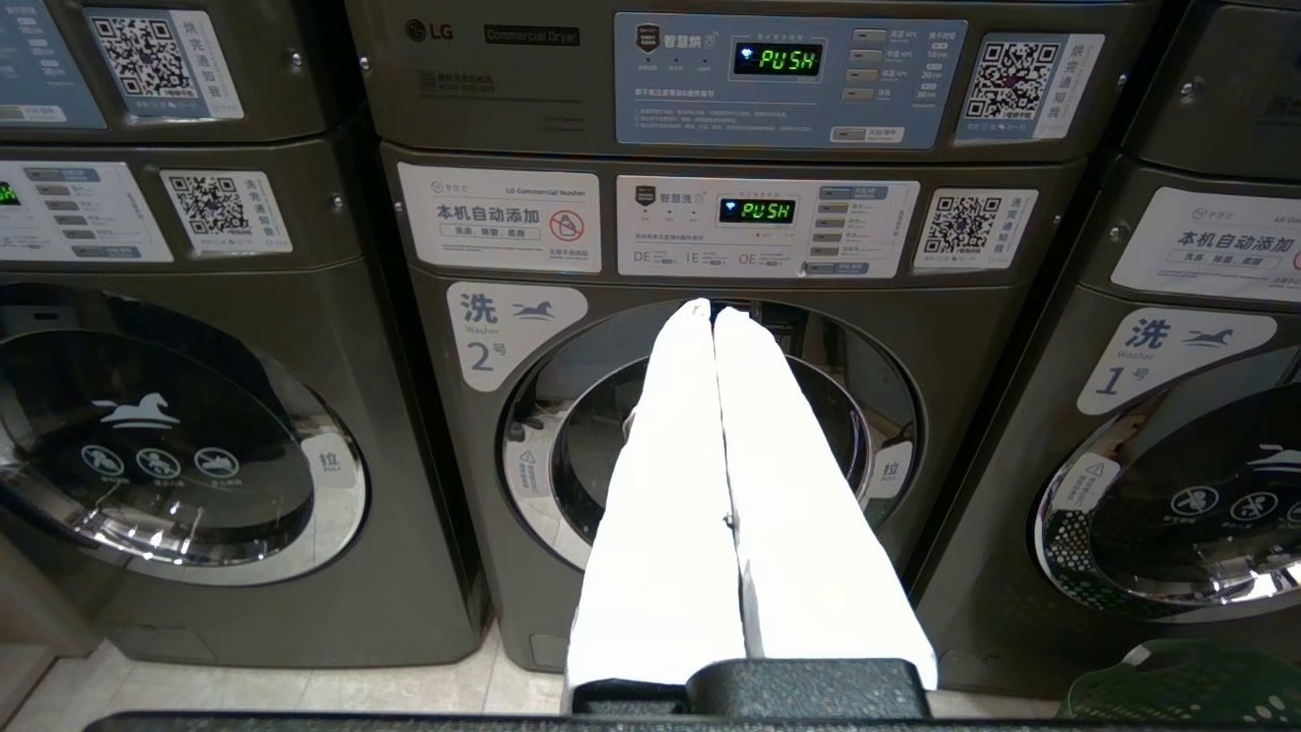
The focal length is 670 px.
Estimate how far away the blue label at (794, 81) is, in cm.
55.7
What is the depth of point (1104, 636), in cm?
104.4
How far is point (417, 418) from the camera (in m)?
0.878
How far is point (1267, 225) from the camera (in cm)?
61.6
